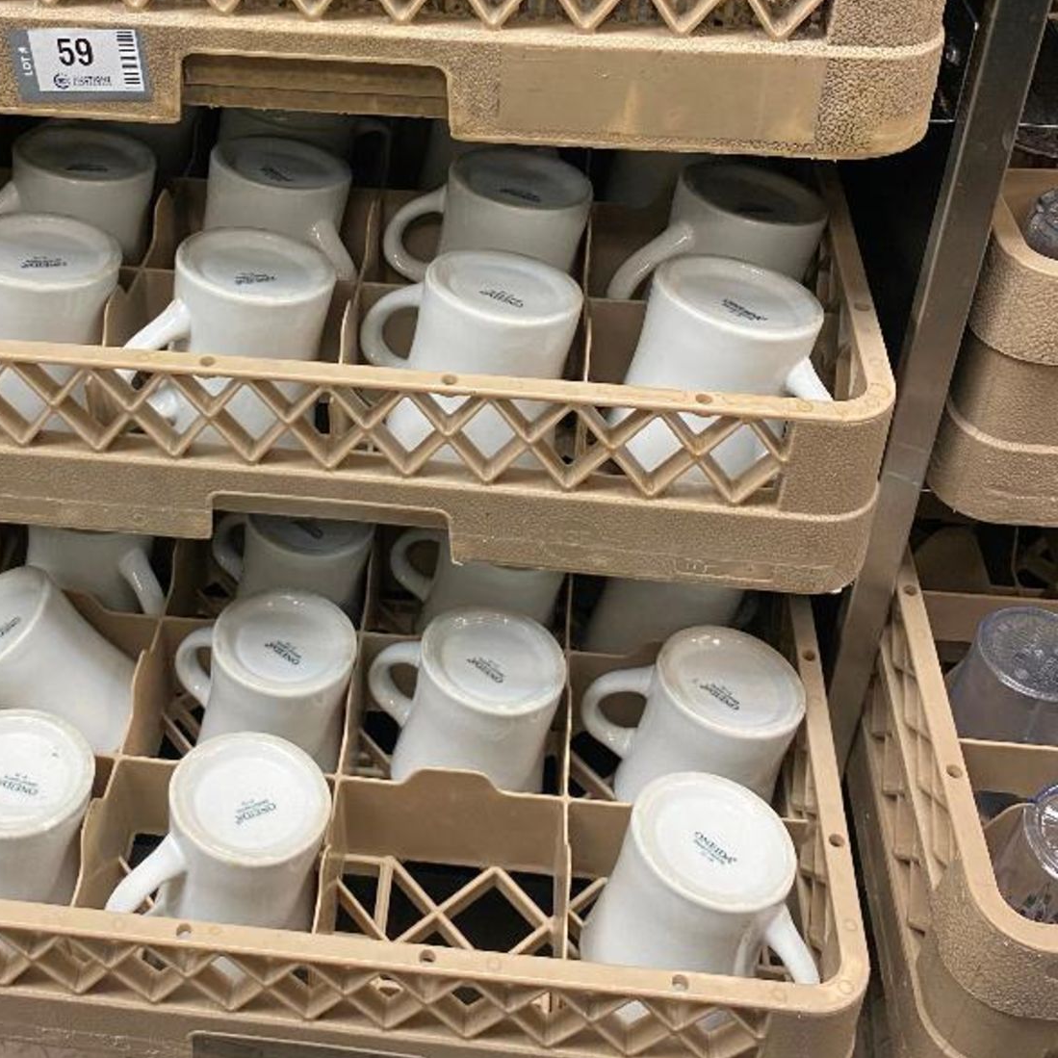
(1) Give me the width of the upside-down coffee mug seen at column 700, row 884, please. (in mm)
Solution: 93 mm
